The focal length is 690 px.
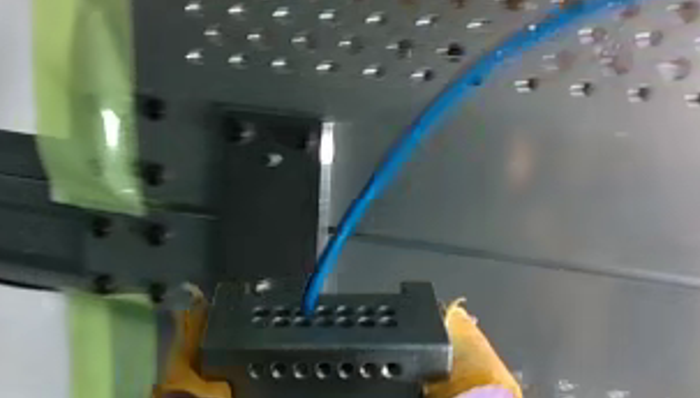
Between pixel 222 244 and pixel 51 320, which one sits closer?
pixel 222 244

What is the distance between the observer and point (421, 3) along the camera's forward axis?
0.913ft

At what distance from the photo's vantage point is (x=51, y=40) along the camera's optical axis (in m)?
0.317

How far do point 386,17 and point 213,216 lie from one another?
0.117 m

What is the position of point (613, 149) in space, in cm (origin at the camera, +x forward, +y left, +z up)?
(27.3, -10.0, 1.9)

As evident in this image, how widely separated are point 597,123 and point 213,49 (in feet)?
0.524

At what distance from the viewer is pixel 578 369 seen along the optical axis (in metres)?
0.293

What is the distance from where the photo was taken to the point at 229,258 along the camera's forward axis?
31.9 cm

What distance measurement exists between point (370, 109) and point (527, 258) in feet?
0.291

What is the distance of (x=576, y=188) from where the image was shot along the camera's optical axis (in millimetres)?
279

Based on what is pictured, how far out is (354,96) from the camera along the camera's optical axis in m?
0.292

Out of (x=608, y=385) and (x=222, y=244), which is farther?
(x=222, y=244)

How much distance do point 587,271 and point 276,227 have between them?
0.432 ft

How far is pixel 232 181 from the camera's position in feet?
1.019

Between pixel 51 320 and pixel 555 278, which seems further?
pixel 51 320

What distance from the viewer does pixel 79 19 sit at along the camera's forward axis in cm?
31.3

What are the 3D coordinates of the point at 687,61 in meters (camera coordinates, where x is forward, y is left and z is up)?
(0.261, -0.121, 0.049)

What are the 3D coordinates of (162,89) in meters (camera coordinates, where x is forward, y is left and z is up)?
(0.312, 0.084, 0.049)

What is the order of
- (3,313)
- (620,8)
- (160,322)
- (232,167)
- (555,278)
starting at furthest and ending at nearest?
(3,313) > (160,322) > (232,167) > (555,278) > (620,8)

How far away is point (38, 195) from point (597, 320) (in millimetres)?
272

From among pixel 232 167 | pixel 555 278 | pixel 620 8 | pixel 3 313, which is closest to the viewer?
pixel 620 8

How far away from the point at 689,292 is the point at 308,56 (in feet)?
0.583

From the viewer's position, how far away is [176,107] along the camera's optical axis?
31.2cm
